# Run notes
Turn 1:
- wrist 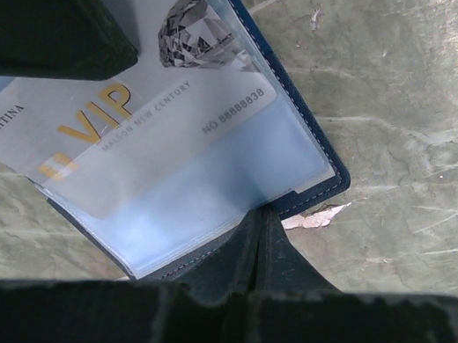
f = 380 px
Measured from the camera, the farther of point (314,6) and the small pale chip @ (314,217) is the small pale chip @ (314,217).
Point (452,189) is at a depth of 13.6 cm.
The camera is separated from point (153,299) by 3.4 cm.
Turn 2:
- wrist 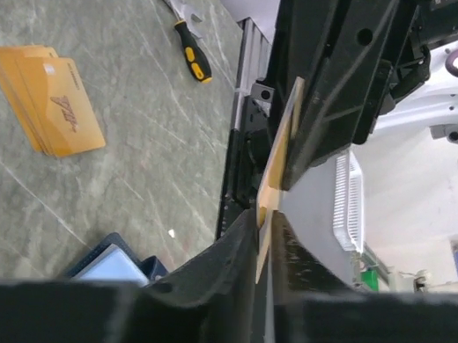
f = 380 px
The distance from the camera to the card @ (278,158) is 15.5 cm.
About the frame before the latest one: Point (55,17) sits 9.2 cm from the camera.
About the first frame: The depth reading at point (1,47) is 9.1 cm.
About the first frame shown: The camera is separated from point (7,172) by 16.1 cm.
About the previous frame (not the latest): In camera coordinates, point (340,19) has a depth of 11.5 cm.
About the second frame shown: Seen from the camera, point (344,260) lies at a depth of 85.7 cm.
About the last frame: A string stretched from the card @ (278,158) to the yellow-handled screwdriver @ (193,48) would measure 40.3 cm.
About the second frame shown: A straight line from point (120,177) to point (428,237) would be 221.3 cm long.
